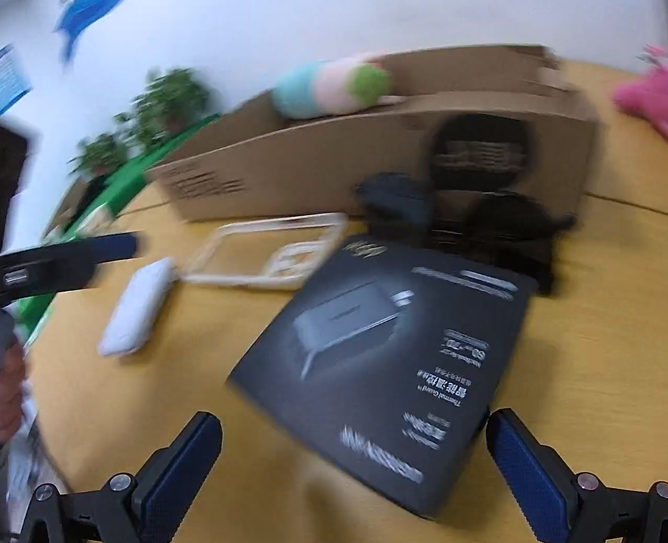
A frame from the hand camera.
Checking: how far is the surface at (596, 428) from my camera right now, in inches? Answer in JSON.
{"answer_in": 3.7}
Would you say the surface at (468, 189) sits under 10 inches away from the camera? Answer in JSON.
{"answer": true}
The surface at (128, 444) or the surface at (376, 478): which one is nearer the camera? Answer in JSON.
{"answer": "surface at (376, 478)"}
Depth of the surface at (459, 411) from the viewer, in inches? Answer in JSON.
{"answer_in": 3.5}
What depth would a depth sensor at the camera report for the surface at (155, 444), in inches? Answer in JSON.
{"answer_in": 6.7}
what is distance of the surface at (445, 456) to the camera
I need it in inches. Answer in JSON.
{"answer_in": 3.2}
